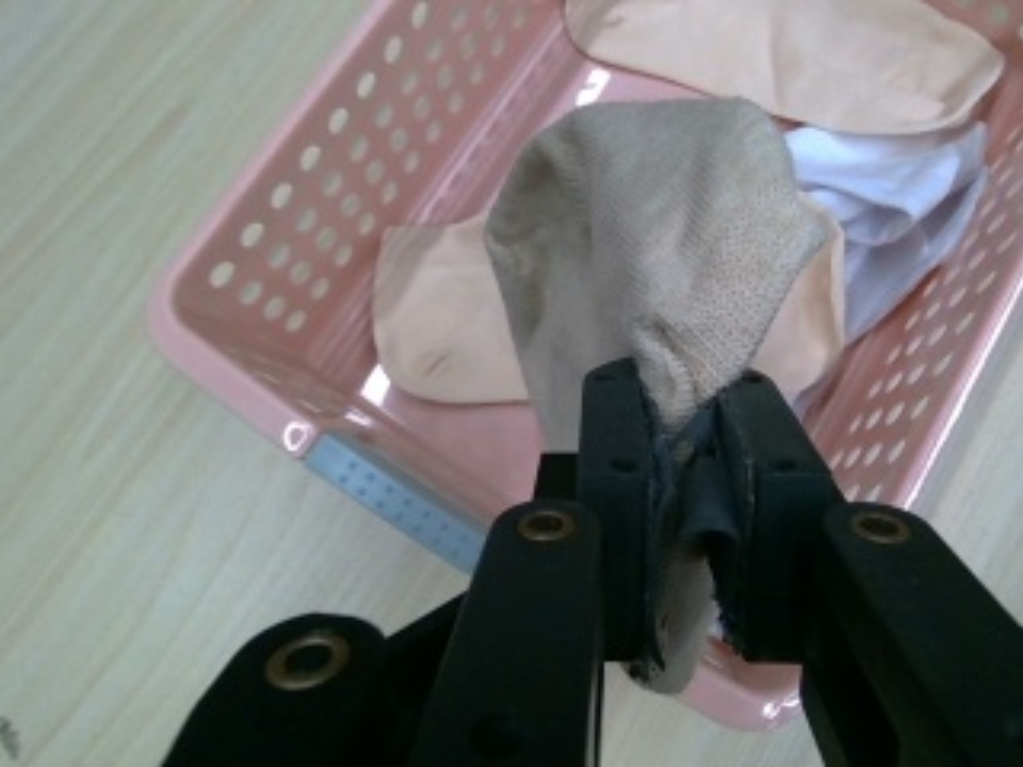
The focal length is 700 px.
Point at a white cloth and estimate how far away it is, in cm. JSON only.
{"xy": [887, 177], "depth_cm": 25.4}
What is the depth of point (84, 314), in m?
0.279
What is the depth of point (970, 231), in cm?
25.2
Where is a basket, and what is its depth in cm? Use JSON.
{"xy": [241, 321], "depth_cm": 22.7}
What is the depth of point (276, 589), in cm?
25.9
